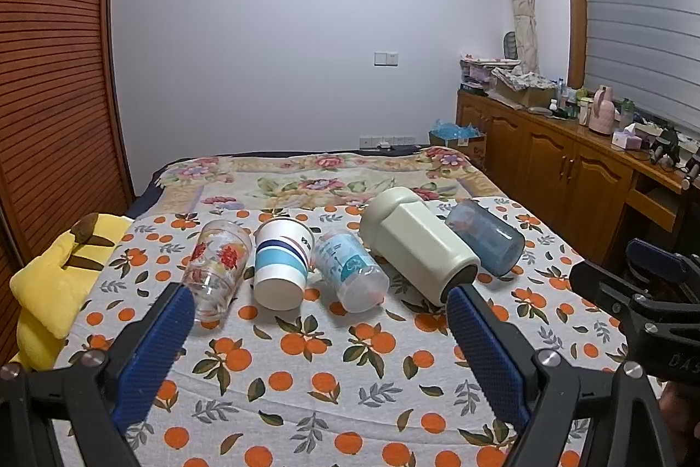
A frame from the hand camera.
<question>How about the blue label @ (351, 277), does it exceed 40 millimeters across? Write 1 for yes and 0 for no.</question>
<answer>1</answer>
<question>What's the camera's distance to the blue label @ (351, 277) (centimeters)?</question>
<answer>Roughly 31.8 centimeters.</answer>
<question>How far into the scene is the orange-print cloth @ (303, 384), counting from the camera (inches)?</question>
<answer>It's roughly 10.1 inches from the lens.</answer>
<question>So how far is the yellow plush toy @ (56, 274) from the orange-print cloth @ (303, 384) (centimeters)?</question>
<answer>Estimated: 48.3 centimeters.</answer>
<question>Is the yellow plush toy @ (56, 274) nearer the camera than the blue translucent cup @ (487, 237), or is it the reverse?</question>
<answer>The blue translucent cup sits closer.</answer>
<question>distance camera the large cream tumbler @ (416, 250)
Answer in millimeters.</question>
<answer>Somewhere near 337 millimeters.</answer>
